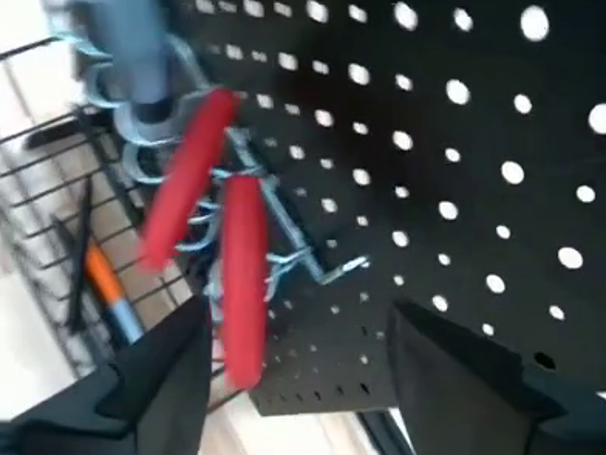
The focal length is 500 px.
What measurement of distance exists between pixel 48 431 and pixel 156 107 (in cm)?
15.9

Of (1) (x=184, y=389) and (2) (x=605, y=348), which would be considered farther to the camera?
(2) (x=605, y=348)

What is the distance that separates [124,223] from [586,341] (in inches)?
13.02

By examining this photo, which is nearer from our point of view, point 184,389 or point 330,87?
point 184,389

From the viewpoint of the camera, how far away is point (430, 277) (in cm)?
17.2

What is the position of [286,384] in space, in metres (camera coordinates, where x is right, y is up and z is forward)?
(-0.010, -0.094, 0.296)

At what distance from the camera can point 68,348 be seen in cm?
35.1

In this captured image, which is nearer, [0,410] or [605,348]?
[605,348]

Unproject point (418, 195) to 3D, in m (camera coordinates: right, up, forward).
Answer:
(0.036, 0.010, 0.162)

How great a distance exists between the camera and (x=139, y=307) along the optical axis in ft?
1.228

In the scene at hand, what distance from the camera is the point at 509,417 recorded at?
0.213 feet

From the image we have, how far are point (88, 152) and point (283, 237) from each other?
24.5 centimetres

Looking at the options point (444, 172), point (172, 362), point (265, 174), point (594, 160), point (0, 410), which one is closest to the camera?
point (172, 362)

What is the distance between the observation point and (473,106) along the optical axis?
13.6 cm

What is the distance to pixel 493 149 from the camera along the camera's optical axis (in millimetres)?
137

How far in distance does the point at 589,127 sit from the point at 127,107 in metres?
0.147

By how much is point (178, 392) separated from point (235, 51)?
0.163m

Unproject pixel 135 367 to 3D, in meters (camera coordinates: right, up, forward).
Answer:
(-0.024, -0.020, 0.070)

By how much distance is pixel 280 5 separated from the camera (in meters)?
0.175

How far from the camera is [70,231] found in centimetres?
37.7

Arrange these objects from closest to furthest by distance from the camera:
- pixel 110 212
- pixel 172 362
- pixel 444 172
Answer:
pixel 172 362
pixel 444 172
pixel 110 212

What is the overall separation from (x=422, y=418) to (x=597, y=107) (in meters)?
0.078

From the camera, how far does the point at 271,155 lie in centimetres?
21.4
